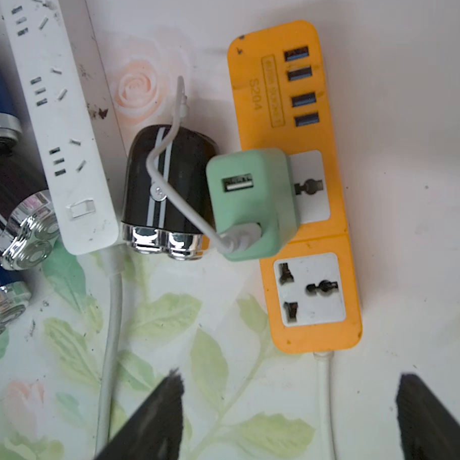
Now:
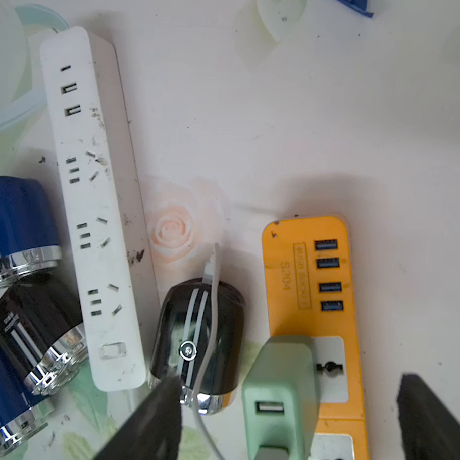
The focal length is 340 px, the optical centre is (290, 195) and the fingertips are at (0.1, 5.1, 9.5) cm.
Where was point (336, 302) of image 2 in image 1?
[311, 116]
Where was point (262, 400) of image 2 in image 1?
[230, 177]
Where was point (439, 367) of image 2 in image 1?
[425, 191]
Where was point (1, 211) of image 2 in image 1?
out of view
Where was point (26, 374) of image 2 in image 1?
out of view
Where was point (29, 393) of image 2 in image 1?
out of view
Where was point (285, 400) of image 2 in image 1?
[253, 171]
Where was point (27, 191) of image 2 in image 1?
out of view
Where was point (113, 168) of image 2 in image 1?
[64, 14]
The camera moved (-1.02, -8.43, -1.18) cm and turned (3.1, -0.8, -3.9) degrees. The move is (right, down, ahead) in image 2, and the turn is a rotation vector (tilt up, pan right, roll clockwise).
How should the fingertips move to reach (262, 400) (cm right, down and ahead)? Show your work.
Same point in image 1: (230, 177)
Lens distortion: small
Without the rotation = (230, 177) rotated by (-3.1, 0.8, 3.9) degrees = (236, 192)
Shift in y = 192 − 400 = -208 px
Pixels from centre = 192 − 195 = -3 px
Depth = (focal length × move down − pixels from centre × move ahead) ÷ shift = (340 × (-8.43) − (-3) × (-1.18)) ÷ (-208) = (-2866.2 − 3.54) ÷ (-208) = -2869.74 ÷ (-208) = 13.8 cm
Right of the camera ≈ -1.1 cm
Down from the camera ≈ 7.8 cm
From the fingertips = (right, down, depth) − fingertips = (-1.1, 7.8, 13.8) − (0.1, 5.1, 9.5) = (-1.2, 2.7, 4.3) cm
Between the fingers? no
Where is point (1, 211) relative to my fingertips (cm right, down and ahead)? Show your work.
Same point in image 1: out of view, so can't triangulate
Estimated depth ≈ 23.5 cm
Right of the camera = (x − centre x) × depth ÷ focal length = (1 − 290) × 23.5 ÷ 340 = -20.0 cm
Down from the camera = (y − centre y) × depth ÷ focal length = (211 − 195) × 23.5 ÷ 340 = 1.1 cm
From the fingertips = (right, down, depth) − fingertips = (-20.0, 1.1, 23.5) − (0.1, 5.1, 9.5) = (-20.1, -4.0, 14.0) cm
Between the fingers? no
